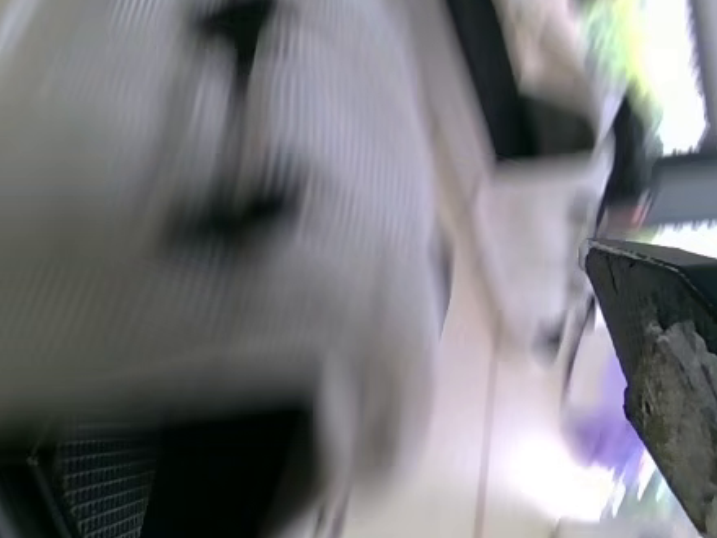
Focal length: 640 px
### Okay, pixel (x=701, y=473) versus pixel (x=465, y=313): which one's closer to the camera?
pixel (x=701, y=473)

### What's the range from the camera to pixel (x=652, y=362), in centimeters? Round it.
roughly 8 cm

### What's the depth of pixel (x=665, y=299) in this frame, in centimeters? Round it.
roughly 8 cm

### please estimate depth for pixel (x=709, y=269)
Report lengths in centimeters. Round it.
roughly 8 cm

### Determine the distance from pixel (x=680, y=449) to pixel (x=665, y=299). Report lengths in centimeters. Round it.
roughly 2 cm

